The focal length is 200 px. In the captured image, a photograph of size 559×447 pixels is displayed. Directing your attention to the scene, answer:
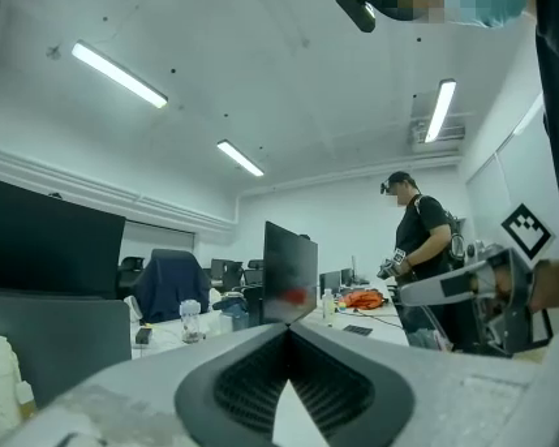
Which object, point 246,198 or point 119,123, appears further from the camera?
point 246,198

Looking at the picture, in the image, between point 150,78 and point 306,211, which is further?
point 306,211

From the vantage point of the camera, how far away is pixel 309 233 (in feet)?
11.46

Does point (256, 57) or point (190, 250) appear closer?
point (256, 57)

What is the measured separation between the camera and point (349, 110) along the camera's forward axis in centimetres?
264.0

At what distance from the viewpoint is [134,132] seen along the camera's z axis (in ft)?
8.58

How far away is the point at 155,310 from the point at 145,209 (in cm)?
238.8

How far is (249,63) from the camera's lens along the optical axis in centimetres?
196.8

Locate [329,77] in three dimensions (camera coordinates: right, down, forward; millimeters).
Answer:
(633, -1884, 2153)

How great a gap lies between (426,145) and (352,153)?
4.359ft

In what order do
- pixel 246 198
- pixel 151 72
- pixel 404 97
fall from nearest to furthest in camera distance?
pixel 151 72 → pixel 404 97 → pixel 246 198

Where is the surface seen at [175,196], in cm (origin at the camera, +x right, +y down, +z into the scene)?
(-180.4, -47.6, 316.1)

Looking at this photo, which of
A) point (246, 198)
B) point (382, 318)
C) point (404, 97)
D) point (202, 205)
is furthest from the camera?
point (246, 198)

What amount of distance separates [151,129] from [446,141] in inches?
182.06

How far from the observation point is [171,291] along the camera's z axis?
3.493 feet

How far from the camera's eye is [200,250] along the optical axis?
3.79m

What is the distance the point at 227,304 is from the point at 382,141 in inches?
149.45

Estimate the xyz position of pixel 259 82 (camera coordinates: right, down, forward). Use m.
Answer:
(-0.258, -1.843, 2.247)

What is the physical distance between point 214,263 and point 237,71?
3.26 m

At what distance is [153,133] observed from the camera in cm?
275.3

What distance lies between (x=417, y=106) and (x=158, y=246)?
16.369ft

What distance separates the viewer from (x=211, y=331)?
722 mm

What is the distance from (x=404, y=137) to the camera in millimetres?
3050
